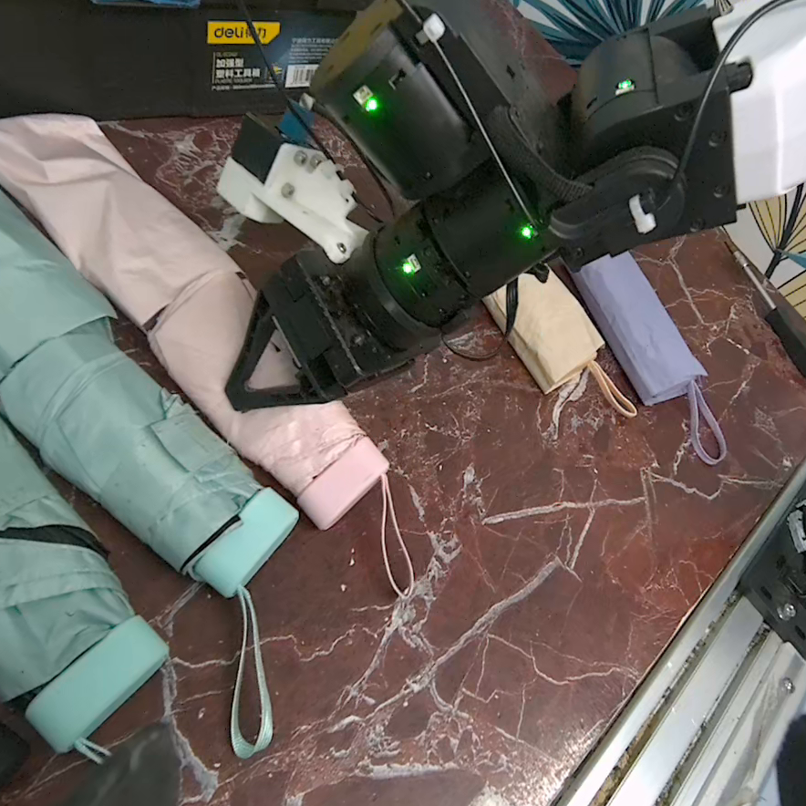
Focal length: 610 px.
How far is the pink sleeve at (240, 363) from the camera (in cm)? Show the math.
Physical size: about 32.4 cm
Edge pixels: (22, 117), (361, 498)
Apparent size = sqrt((361 - 22)^2 + (498 - 117)^2) = 510 px
Distance = focal length * physical size / apparent size = 610 * 32.4 / 510 = 38.8 cm
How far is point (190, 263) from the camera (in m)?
0.390
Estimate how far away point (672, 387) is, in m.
0.533
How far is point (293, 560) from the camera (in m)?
0.356
